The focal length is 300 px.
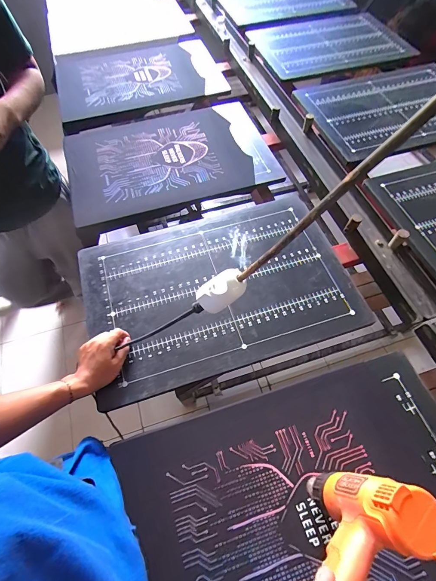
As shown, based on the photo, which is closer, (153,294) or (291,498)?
(291,498)

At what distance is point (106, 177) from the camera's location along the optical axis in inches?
36.30

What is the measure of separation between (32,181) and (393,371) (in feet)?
3.24

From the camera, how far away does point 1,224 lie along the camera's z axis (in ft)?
2.70

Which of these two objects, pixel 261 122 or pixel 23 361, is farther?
pixel 261 122

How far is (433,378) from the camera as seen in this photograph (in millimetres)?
705

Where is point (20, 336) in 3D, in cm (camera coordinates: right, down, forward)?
(-110.8, 25.8, 165.9)

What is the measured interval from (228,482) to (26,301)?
991 millimetres

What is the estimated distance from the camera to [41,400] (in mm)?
480

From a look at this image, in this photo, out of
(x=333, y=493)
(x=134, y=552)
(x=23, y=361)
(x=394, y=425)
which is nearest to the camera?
(x=134, y=552)

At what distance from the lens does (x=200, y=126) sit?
3.349 ft

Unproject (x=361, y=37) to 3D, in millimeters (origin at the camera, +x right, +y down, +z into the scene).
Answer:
(612, -1082, 1300)

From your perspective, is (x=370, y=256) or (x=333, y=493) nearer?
(x=333, y=493)

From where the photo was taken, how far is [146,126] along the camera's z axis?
1.01 meters

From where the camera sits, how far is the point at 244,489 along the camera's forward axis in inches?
19.77

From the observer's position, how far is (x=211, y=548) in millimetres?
465

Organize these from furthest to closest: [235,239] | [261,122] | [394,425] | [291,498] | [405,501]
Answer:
[261,122] → [235,239] → [394,425] → [291,498] → [405,501]

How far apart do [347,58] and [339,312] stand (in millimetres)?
1182

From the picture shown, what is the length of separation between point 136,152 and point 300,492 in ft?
3.26

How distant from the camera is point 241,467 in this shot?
517 millimetres

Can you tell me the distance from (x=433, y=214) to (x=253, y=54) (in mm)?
938

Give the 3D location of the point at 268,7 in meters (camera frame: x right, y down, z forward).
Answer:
(0.245, -1.389, 1.489)

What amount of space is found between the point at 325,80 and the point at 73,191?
40.39 inches
